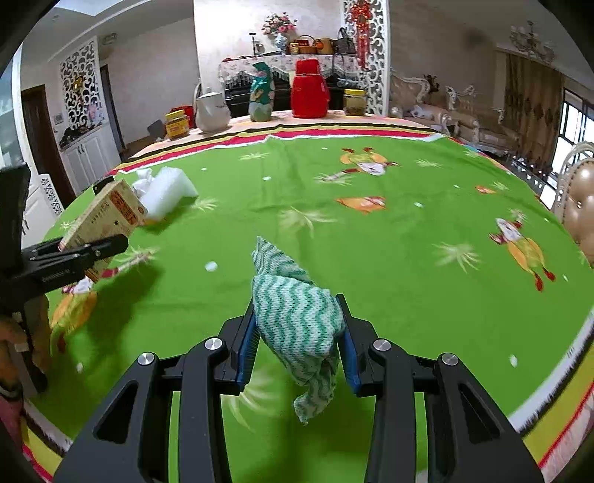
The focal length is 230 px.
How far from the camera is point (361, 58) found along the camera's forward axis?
188.0cm

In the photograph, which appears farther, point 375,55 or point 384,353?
point 375,55

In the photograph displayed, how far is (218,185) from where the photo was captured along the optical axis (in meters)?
0.36

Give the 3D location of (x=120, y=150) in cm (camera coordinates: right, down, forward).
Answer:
(-324.2, -171.4, 293.8)

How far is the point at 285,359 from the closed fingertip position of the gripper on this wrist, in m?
0.04

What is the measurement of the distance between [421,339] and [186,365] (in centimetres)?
16.3

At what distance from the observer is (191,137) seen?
2.214ft

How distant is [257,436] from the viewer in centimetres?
10.5

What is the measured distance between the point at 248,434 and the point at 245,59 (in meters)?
2.65

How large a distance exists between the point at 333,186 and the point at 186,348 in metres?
0.28

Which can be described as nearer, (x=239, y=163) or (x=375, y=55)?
(x=239, y=163)

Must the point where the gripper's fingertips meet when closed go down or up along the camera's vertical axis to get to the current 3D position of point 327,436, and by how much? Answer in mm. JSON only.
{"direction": "down", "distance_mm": 82}

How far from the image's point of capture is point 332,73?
202.4cm

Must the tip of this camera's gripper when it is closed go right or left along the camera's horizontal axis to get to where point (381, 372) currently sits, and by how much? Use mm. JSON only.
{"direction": "right", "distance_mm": 27}

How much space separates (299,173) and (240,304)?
0.26 metres

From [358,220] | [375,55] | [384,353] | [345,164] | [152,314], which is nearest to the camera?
[384,353]

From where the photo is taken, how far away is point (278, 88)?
201.9 centimetres

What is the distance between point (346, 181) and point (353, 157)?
0.12 meters

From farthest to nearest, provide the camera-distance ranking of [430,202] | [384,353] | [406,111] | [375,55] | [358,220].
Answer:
1. [406,111]
2. [375,55]
3. [430,202]
4. [358,220]
5. [384,353]

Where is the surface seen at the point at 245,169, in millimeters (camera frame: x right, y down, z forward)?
(-100, -138, 398)

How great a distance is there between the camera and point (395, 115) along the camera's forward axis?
2009 mm

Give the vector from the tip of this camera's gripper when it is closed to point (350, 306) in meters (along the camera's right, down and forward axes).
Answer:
(0.041, 0.014, 0.050)

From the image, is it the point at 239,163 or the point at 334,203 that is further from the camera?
the point at 239,163

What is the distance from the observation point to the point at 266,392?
12.9cm

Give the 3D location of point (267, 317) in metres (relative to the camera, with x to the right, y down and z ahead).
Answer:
(-0.013, 0.031, 0.093)

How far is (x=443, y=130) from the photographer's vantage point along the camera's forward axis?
2.28 meters

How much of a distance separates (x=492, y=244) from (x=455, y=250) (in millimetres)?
76
